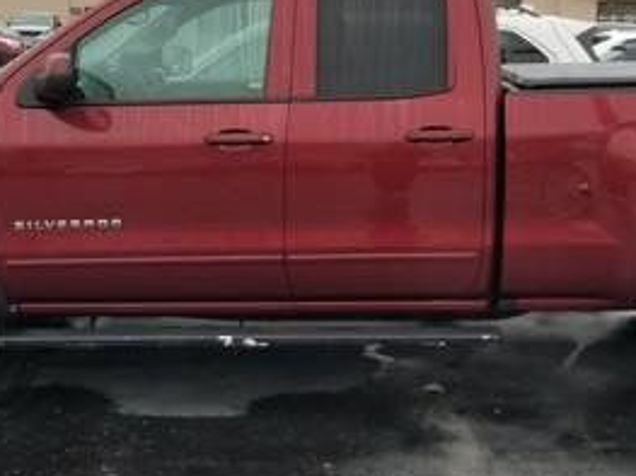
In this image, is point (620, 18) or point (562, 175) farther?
point (620, 18)

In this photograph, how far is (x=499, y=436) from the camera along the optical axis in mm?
5213

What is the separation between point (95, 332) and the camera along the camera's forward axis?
17.3 feet

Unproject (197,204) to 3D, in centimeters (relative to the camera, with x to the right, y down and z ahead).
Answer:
(-48, -14, 513)

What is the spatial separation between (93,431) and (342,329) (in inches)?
43.3

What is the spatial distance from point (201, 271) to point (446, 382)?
1.41 m

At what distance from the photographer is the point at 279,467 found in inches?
192

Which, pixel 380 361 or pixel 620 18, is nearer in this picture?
pixel 380 361

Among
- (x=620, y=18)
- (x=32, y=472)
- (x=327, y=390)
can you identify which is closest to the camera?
(x=32, y=472)

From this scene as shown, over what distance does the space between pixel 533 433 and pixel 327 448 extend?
86 centimetres

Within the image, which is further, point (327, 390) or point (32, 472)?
point (327, 390)

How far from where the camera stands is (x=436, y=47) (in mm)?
5142

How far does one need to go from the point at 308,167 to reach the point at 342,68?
0.43m

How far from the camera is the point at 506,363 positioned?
6.30 meters

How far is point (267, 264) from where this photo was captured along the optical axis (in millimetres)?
5172

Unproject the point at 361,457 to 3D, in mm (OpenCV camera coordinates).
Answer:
(170, 846, 4966)

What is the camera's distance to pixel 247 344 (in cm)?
523

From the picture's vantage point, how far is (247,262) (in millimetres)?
5172

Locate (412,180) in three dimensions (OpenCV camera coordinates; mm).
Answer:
(375, -231, 5053)

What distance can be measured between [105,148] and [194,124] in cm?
37

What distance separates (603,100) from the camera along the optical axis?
500 cm

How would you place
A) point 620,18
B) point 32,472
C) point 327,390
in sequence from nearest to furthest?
point 32,472 → point 327,390 → point 620,18

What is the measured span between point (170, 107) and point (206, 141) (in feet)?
0.71
